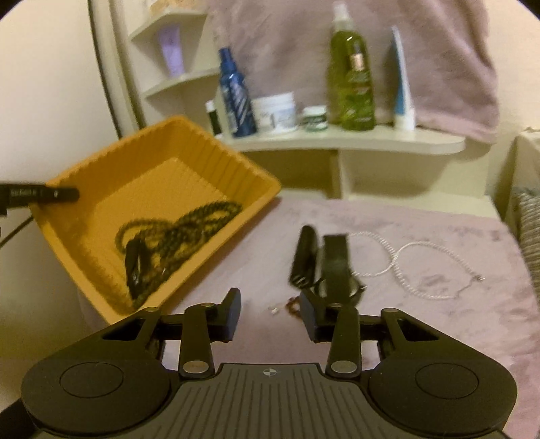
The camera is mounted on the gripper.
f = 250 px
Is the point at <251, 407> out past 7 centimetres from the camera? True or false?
False
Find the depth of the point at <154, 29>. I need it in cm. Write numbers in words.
Thirty-one centimetres
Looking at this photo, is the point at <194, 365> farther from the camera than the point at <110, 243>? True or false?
False
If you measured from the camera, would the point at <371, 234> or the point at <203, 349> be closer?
The point at <203, 349>
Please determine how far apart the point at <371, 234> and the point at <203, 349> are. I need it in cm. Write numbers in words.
Twenty-five centimetres
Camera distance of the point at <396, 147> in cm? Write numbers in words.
Twenty-five centimetres
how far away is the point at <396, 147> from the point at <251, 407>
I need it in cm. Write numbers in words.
Twenty-nine centimetres
